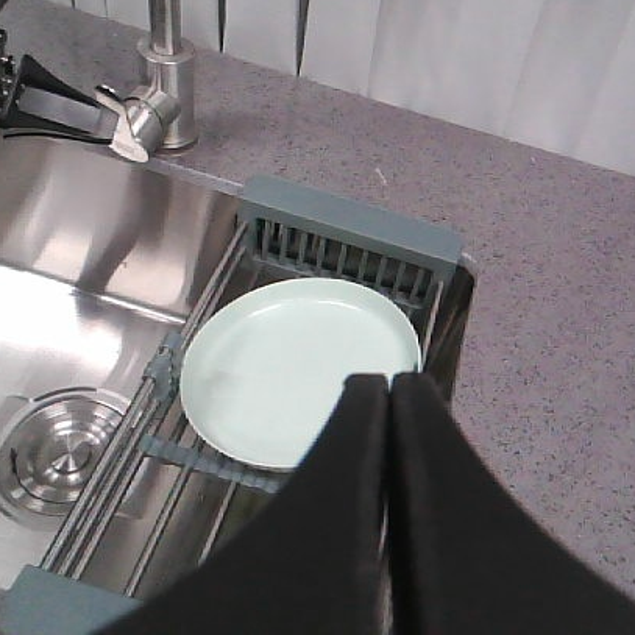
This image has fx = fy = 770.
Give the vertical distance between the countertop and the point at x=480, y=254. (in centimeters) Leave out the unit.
0.0
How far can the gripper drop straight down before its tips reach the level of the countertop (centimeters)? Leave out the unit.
35.0
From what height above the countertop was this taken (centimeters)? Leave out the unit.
45.6
